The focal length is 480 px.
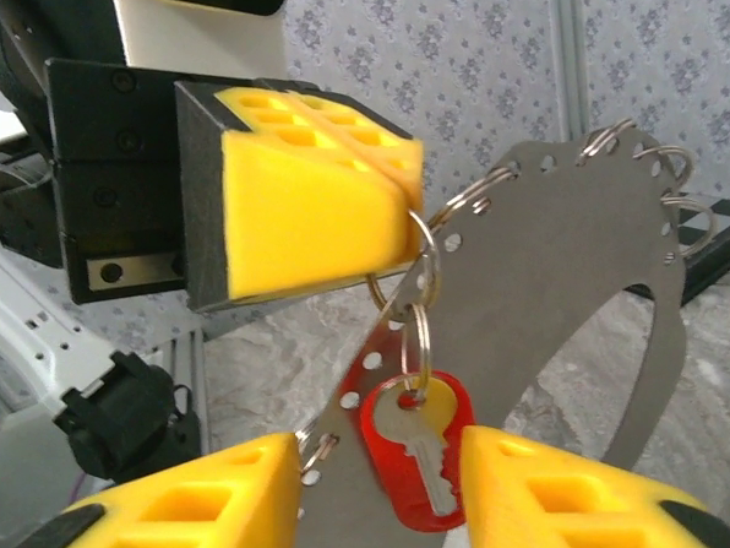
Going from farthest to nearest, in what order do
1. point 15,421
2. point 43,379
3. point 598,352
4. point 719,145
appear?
point 15,421, point 719,145, point 598,352, point 43,379

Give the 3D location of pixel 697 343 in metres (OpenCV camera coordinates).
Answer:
(0.317, 0.067, 0.446)

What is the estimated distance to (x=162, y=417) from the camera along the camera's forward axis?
1.428 ft

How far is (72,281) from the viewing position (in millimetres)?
138

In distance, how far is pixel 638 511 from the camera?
0.060m

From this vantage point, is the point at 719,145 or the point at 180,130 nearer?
the point at 180,130

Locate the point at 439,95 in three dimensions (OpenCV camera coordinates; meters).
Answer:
(0.118, -0.286, 0.758)

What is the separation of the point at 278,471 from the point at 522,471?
3.8 cm

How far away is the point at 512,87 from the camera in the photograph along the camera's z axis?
795 mm

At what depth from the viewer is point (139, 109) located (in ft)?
0.424

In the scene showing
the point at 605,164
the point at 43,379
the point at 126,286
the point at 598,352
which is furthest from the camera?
the point at 598,352

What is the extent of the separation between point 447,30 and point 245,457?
2.540ft

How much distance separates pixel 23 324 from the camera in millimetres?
385

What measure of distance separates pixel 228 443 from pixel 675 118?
739mm

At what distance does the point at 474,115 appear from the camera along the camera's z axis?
79.1 cm

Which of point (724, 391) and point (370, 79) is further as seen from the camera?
point (370, 79)

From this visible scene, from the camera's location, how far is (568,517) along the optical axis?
6.0cm

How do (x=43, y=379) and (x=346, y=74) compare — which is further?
(x=346, y=74)

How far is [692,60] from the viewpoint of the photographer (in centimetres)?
61.8

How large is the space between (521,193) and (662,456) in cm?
36.3

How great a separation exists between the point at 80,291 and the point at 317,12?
63.3 centimetres

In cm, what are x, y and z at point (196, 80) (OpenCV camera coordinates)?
(-4.7, -5.4, 13.4)

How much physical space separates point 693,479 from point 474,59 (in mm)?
647
